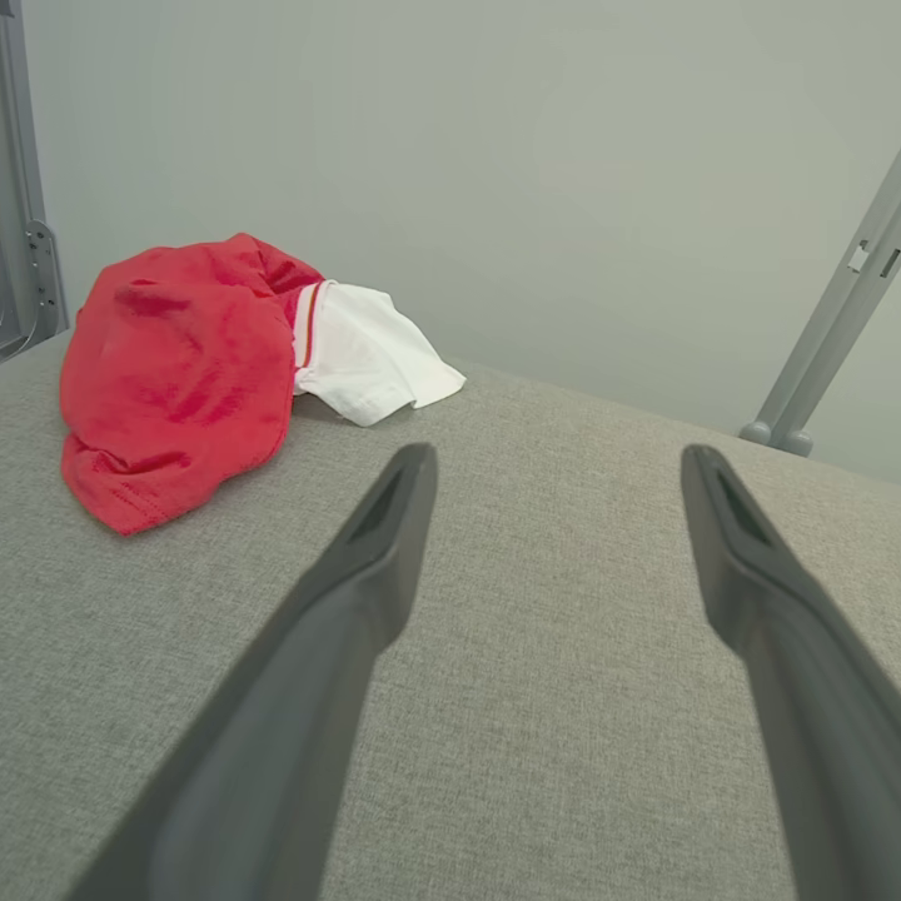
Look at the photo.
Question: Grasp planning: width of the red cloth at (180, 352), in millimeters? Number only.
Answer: 124

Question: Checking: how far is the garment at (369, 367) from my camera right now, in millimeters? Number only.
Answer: 363

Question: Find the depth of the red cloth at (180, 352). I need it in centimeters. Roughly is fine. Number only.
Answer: 31

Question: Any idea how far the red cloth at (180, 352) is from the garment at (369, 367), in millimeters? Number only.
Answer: 99

